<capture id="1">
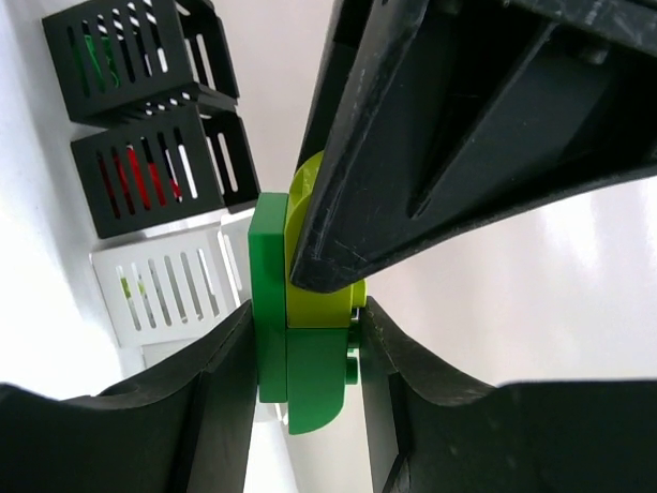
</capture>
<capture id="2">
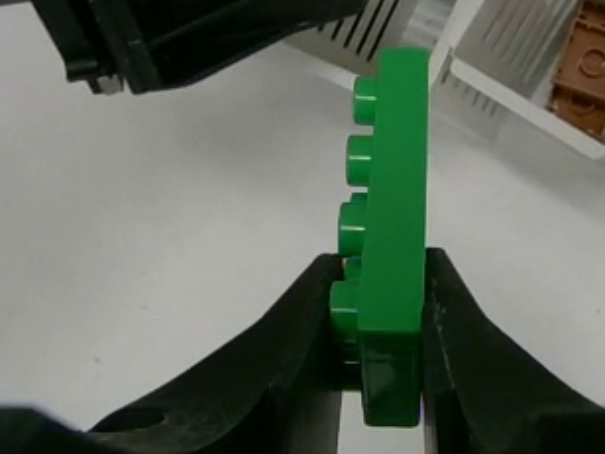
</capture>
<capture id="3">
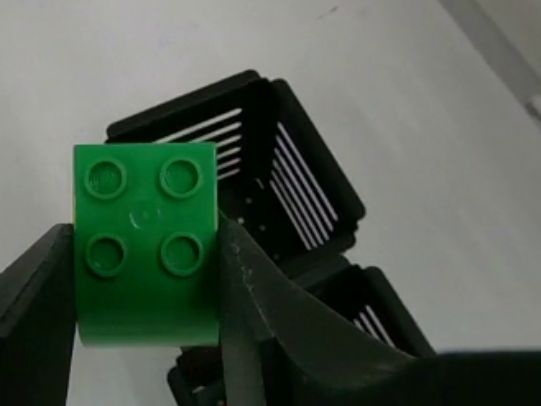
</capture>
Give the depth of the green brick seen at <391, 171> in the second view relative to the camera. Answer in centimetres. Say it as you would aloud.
thirteen centimetres
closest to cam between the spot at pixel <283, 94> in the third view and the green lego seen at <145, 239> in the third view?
the green lego seen at <145, 239> in the third view
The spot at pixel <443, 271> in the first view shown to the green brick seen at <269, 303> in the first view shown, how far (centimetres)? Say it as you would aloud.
forty-four centimetres
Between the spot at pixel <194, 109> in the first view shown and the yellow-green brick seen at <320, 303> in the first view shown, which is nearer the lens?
the yellow-green brick seen at <320, 303> in the first view shown
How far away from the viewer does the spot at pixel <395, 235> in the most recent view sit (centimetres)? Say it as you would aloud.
thirty-seven centimetres
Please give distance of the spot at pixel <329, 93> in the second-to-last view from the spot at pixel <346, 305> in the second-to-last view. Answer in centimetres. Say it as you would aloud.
thirty-four centimetres
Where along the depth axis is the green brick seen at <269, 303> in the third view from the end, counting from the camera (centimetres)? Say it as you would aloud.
thirteen centimetres
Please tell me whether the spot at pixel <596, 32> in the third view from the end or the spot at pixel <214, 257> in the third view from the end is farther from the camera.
the spot at pixel <214, 257> in the third view from the end
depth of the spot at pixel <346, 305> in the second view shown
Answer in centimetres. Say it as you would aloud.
twelve centimetres
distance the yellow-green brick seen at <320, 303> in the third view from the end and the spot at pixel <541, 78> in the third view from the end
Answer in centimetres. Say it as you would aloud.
eight centimetres
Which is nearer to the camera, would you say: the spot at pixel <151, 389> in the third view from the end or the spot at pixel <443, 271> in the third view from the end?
the spot at pixel <151, 389> in the third view from the end
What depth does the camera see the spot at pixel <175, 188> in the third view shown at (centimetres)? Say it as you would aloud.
fourteen centimetres
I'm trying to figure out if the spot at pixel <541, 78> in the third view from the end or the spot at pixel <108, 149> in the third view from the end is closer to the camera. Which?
the spot at pixel <541, 78> in the third view from the end
